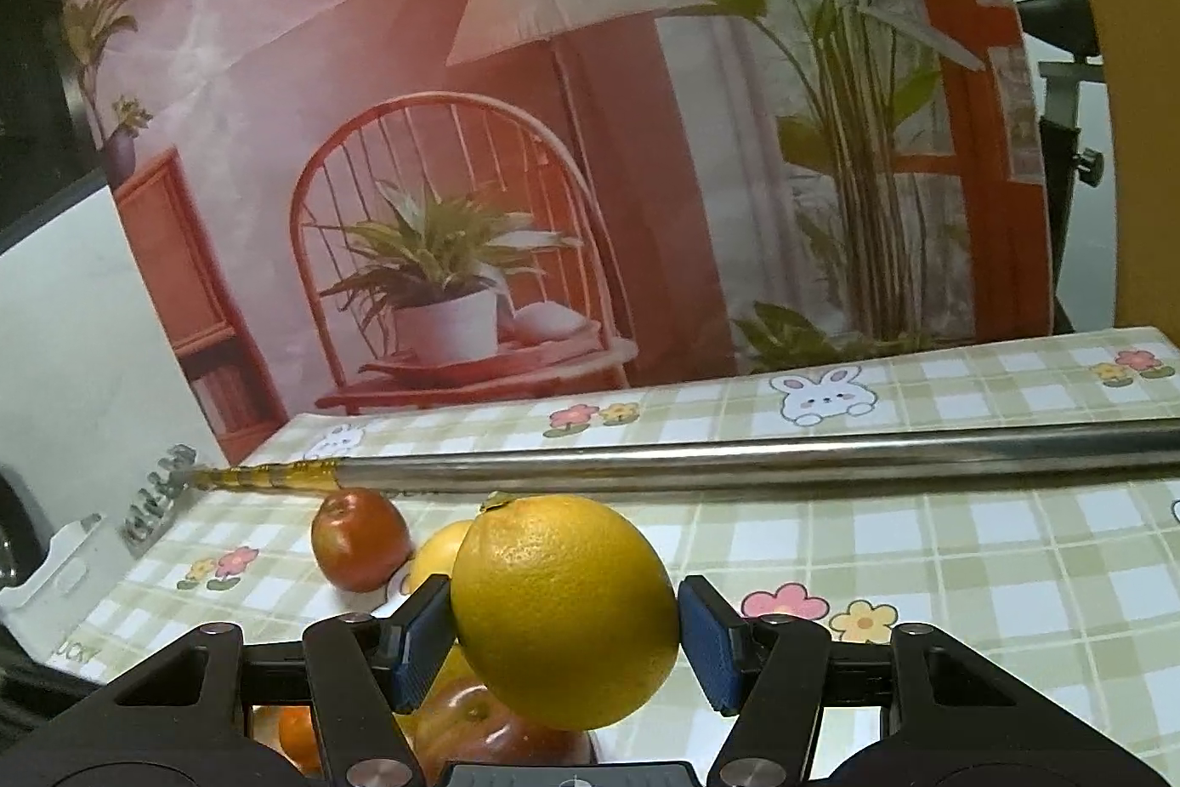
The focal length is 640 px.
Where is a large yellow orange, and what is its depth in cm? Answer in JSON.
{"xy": [568, 612], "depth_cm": 11.1}
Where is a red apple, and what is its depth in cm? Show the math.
Position in the image: (361, 539)
Edges: (344, 489), (377, 589)
Apparent size = sqrt((377 - 344)^2 + (589 - 489)^2) = 105 px
Real size: about 6.5 cm
Depth = focal length * real size / apparent size = 640 * 6.5 / 105 = 39.6 cm
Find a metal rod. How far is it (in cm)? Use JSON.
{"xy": [768, 459], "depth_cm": 34.7}
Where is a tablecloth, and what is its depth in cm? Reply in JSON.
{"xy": [980, 595], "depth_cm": 23.9}
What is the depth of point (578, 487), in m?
0.409
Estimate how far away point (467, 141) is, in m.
0.639
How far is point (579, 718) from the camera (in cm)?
12.1
